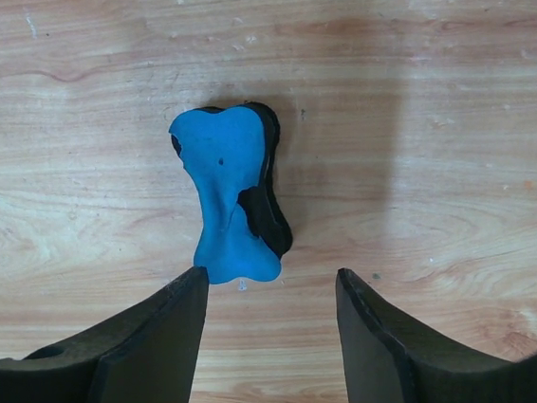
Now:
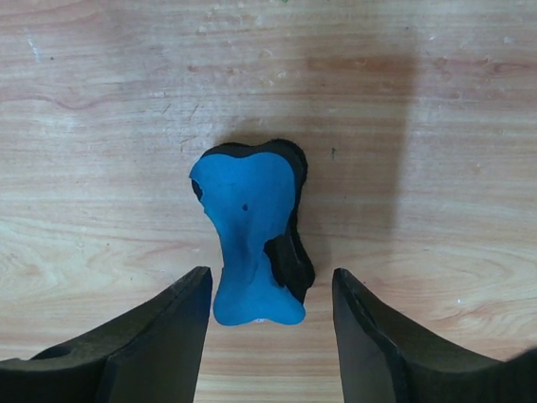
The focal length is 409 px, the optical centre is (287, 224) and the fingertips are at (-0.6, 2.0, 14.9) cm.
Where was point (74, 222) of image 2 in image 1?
[66, 193]
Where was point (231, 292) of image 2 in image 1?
[210, 248]
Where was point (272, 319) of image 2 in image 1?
[251, 277]
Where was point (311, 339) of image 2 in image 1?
[293, 307]
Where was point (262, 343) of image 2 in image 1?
[246, 313]
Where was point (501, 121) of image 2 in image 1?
[453, 77]
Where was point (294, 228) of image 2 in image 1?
[269, 186]
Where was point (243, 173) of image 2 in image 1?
[218, 127]
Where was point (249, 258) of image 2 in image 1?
[225, 211]
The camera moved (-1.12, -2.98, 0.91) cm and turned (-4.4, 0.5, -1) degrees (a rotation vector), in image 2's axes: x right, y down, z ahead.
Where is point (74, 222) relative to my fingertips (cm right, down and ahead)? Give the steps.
Match in image 1: (66, 193)
Lens distortion: small
Without the rotation = (66, 193) rotated by (4.4, -0.5, 1) degrees = (60, 157)
Disparity in y = 157 − 222 = -65 px
Pixels from centre = 157 − 224 = -67 px
Depth = (focal length × move down − pixels from centre × move ahead) ÷ disparity = (409 × (-2.98) − (-67) × 0.91) ÷ (-65) = (-1218.82 − (-60.97)) ÷ (-65) = -1157.85 ÷ (-65) = 17.8 cm
Right of the camera = (x − centre x) × depth ÷ focal length = (74 − 287) × 17.8 ÷ 409 = -9.3 cm
Down from the camera = (y − centre y) × depth ÷ focal length = (222 − 224) × 17.8 ÷ 409 = -0.1 cm
Offset = (right, down, depth) − fingertips = (-9.3, -0.1, 17.8) − (-0.6, 2.0, 14.9) = (-8.7, -2.1, 2.9) cm
Is that point where the fingertips would close? no
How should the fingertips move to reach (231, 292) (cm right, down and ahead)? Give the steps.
Match in image 1: (210, 248)
Lens distortion: small
Without the rotation = (210, 248) rotated by (4.4, -0.5, 1) degrees = (206, 215)
Disparity in y = 215 − 292 = -77 px
Pixels from centre = 215 − 224 = -9 px
Depth = (focal length × move down − pixels from centre × move ahead) ÷ disparity = (409 × (-2.98) − (-9) × 0.91) ÷ (-77) = (-1218.82 − (-8.19)) ÷ (-77) = -1210.63 ÷ (-77) = 15.7 cm
Right of the camera = (x − centre x) × depth ÷ focal length = (231 − 287) × 15.7 ÷ 409 = -2.1 cm
Down from the camera = (y − centre y) × depth ÷ focal length = (292 − 224) × 15.7 ÷ 409 = 2.6 cm
Offset = (right, down, depth) − fingertips = (-2.1, 2.6, 15.7) − (-0.6, 2.0, 14.9) = (-1.5, 0.6, 0.8) cm
Is that point where the fingertips would close? maybe
